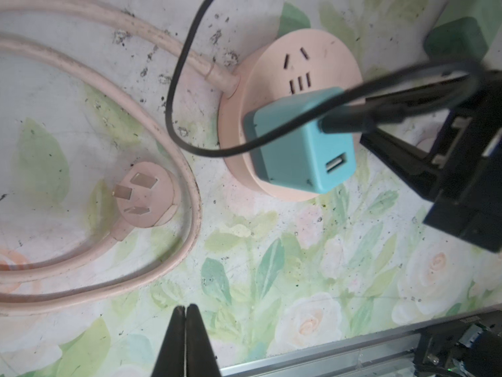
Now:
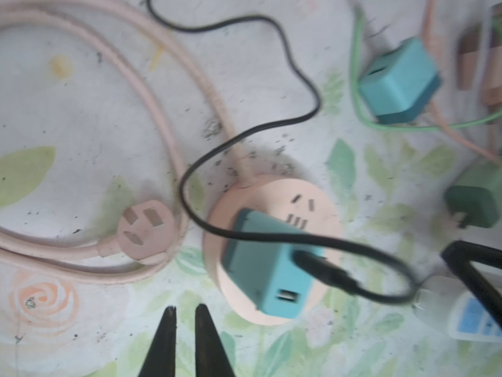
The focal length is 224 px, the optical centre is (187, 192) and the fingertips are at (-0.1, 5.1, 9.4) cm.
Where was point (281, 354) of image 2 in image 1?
[275, 263]
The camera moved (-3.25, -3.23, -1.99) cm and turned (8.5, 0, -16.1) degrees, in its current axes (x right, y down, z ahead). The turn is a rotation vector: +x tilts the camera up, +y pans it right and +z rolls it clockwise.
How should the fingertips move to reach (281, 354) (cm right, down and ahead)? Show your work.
In image 1: (275, 263)
Lens distortion: small
Without the rotation = (275, 263) rotated by (-8.5, 0, 16.1) degrees = (252, 325)
Shift in x = 252 - 281 = -29 px
Pixels from centre = 252 - 187 = 65 px
Depth = (focal length * move right - pixels from centre * move ahead) / shift = (224 * (-3.25) - 65 * (-1.99)) / (-29) = (-728 - (-129.35)) / (-29) = -598.65 / (-29) = 20.6 cm
Right of the camera: about 8.8 cm
Down from the camera: about 13.9 cm
Offset = (right, down, depth) - fingertips = (8.8, 13.9, 20.6) - (-0.1, 5.1, 9.4) = (8.9, 8.8, 11.2) cm
Between the fingers? no
